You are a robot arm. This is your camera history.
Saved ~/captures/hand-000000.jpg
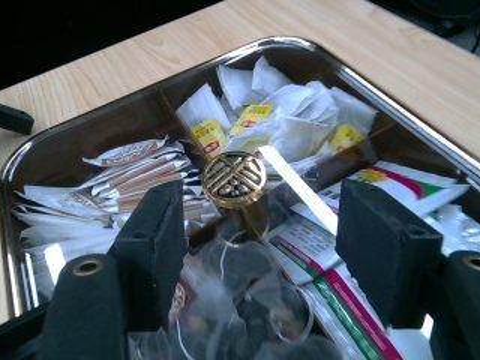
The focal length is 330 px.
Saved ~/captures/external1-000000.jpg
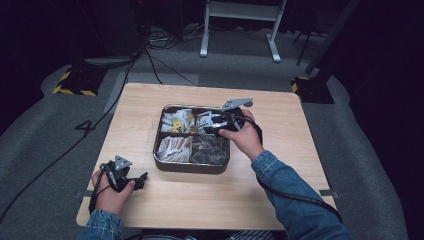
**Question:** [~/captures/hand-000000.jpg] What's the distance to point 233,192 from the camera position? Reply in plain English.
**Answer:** By my estimate, point 233,192 is 15.8 centimetres from the camera.

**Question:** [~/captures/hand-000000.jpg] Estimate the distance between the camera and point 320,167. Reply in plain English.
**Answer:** The distance from the camera to point 320,167 is 20.8 centimetres.

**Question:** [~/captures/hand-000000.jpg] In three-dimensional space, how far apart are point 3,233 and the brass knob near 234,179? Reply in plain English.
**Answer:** The actual distance between point 3,233 and the brass knob near 234,179 is close to 14.1 centimetres.

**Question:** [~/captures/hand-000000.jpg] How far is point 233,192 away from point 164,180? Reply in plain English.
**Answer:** The distance of point 233,192 from point 164,180 is about 8.1 centimetres.

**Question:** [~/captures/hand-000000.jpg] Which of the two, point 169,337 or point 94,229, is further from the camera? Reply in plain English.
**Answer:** Comparing point 169,337 with point 94,229, the object at greater depth is point 94,229.

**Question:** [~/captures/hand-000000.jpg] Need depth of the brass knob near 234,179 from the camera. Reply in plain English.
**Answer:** The scene depth at the brass knob near 234,179 is 16.3 centimetres.

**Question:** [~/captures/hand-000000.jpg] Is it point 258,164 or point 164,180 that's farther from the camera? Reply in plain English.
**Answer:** Between point 258,164 and point 164,180, the more distant from the lens is point 164,180.

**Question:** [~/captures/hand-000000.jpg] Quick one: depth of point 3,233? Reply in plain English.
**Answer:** In camera coordinates, point 3,233 has a depth of 18.6 centimetres.

